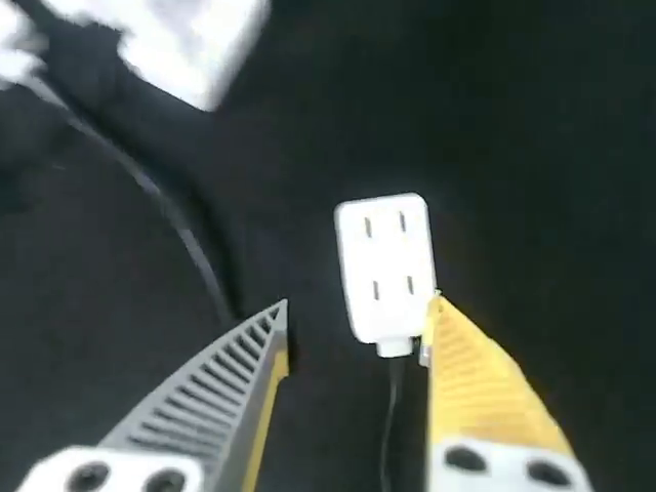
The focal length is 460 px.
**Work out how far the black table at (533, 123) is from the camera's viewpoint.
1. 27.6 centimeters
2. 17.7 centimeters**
2.

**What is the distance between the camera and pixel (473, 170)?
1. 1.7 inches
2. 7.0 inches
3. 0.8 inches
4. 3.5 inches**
2.

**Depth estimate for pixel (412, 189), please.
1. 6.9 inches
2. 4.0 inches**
1.

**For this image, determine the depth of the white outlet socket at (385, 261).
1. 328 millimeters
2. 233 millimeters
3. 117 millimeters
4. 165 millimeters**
4.

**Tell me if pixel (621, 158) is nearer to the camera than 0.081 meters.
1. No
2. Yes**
1.

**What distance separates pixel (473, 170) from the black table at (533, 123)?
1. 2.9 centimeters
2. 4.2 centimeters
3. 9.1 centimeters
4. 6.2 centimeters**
1.

